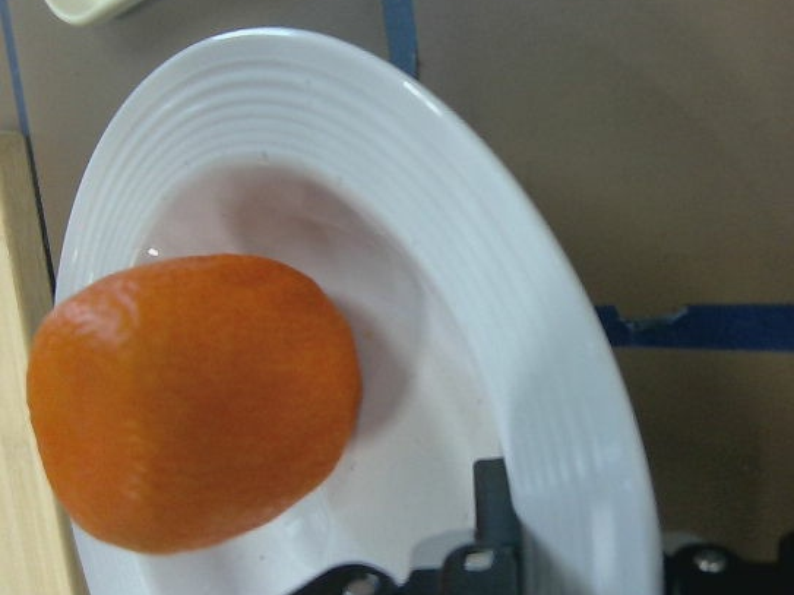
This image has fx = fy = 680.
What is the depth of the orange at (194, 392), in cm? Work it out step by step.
Actual size ≈ 6.6 cm
Edge pixels: (167, 261), (225, 539)
Apparent size = √((225 − 167)² + (539 − 261)²) = 284 px
Depth = focal length × actual size ÷ apparent size = 680 × 6.6 ÷ 284 = 15.8 cm
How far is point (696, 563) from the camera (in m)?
0.109
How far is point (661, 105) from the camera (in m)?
0.148
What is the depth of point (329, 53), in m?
0.134
